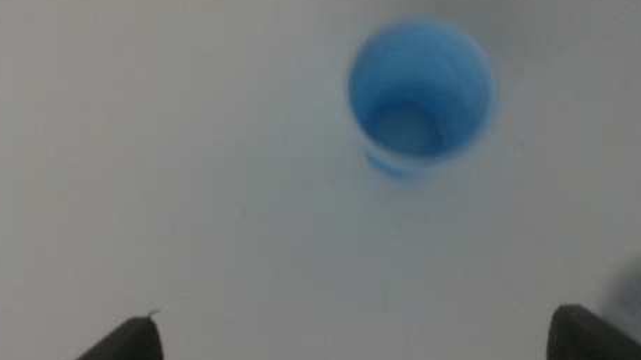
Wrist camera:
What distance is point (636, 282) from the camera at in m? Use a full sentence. The distance between the camera and point (636, 282) comes out to 0.339 m.
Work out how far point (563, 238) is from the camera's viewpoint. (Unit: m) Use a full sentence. The estimated depth of point (563, 238) from the camera is 0.347 m.
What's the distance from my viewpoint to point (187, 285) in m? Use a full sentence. Along the camera's viewing axis, point (187, 285) is 0.350 m out.
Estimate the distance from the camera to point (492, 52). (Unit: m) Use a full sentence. The camera sees point (492, 52) at a depth of 0.375 m.
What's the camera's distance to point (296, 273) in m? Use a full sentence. Point (296, 273) is at a depth of 0.349 m.
